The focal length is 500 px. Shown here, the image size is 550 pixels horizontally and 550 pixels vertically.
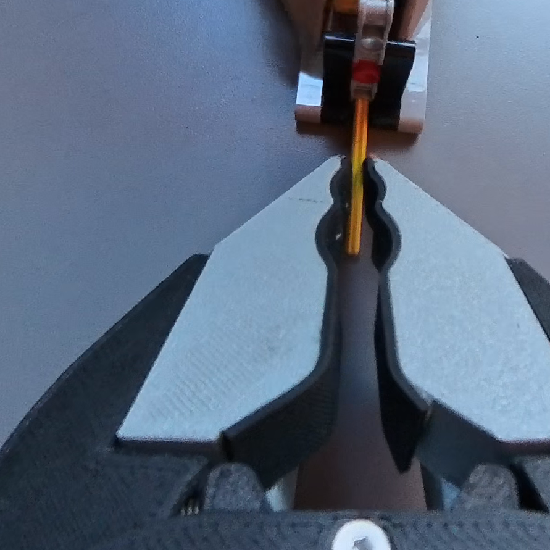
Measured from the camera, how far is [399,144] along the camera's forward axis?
0.488 ft

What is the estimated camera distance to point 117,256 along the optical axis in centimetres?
15.4

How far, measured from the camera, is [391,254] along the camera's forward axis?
0.323 feet

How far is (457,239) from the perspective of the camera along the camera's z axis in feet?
0.315

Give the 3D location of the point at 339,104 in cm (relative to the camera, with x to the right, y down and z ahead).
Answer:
(2.0, -5.2, 14.4)

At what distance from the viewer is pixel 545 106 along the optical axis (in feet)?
0.474

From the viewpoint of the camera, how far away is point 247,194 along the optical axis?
0.499 feet

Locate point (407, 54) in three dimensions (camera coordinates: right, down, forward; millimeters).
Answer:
(35, -58, 121)

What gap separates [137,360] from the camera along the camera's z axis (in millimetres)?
81

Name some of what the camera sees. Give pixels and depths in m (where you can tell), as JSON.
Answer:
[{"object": "thin yellow axle", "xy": [358, 195]}, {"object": "white plate", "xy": [308, 95], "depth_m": 0.145}]

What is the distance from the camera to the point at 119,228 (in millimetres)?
155

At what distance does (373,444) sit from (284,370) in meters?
0.076
